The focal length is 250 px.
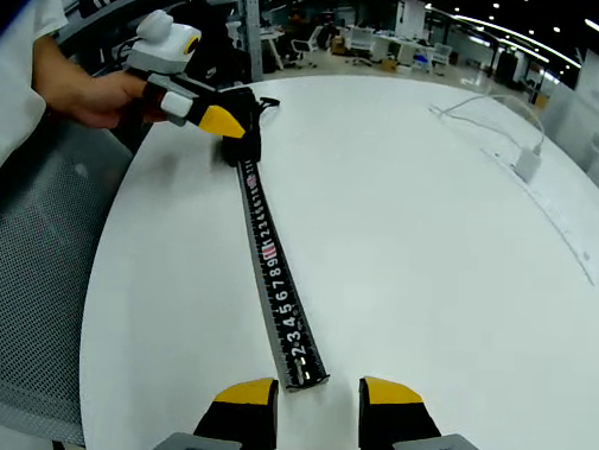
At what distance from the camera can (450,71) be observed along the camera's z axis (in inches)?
136.05

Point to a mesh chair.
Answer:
[19, 310]

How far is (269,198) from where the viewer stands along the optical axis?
0.242 m

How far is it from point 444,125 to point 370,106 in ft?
0.445

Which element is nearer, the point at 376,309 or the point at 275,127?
the point at 376,309

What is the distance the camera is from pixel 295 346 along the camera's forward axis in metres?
0.138

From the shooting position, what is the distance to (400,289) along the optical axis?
173 mm

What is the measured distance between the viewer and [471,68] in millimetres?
3782

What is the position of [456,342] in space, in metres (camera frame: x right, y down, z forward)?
(0.113, 0.082, 0.141)

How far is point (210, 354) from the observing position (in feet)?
0.481

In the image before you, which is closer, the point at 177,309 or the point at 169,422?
the point at 169,422

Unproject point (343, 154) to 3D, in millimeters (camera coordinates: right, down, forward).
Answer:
(51, -85, 291)

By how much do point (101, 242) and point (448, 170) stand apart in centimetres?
42.5

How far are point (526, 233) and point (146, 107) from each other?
0.465 meters

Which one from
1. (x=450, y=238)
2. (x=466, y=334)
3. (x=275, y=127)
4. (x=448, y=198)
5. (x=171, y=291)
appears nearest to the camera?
(x=466, y=334)

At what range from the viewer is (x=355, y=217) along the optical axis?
8.76 inches

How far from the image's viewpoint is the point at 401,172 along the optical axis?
0.267 m

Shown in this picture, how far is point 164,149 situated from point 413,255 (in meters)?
0.371
